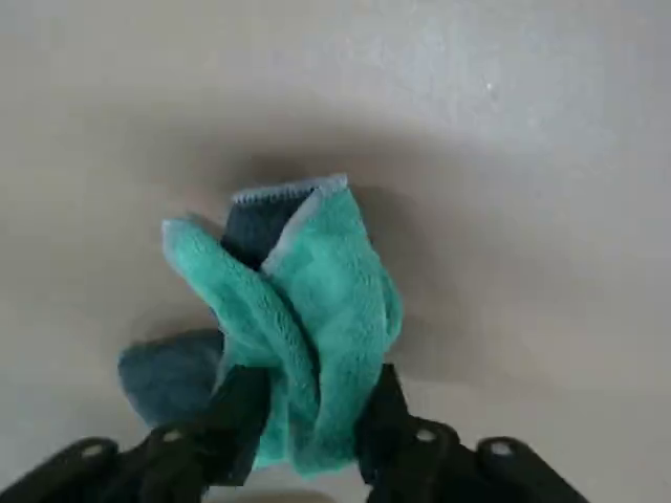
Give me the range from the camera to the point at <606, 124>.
The depth is 15.0 cm.

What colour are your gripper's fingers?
Black

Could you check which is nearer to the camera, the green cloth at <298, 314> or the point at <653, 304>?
The green cloth at <298, 314> sits closer.

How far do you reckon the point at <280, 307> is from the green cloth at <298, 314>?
Around 0.6 cm, point to point.

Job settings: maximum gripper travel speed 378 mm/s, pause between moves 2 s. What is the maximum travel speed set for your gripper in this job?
The maximum gripper travel speed is set to 378 mm/s.

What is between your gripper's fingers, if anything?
A green and dark grey cloth

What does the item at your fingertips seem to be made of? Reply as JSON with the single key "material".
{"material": "soft, fluffy fabric"}

